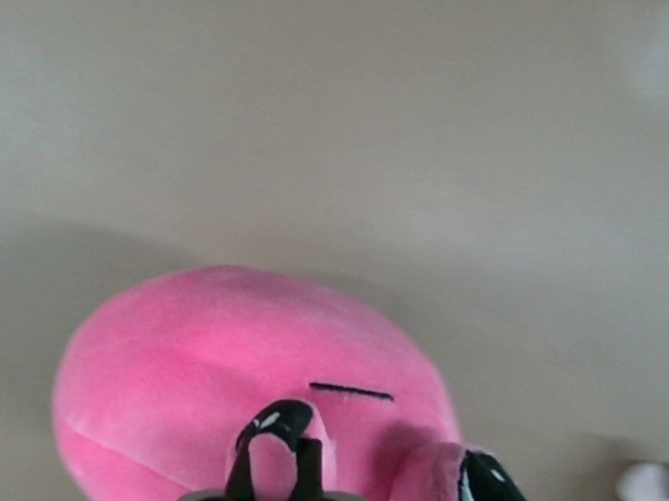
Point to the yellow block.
There isn't a yellow block in this view.
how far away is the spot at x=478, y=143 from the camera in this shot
17.3 inches
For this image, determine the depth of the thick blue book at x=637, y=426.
I can't answer that: there isn't a thick blue book in the photo.
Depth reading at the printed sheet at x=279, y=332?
I don't see a printed sheet.
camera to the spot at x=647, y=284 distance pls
19.8 inches
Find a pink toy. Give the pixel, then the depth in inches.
x=226, y=379, 7.4 inches
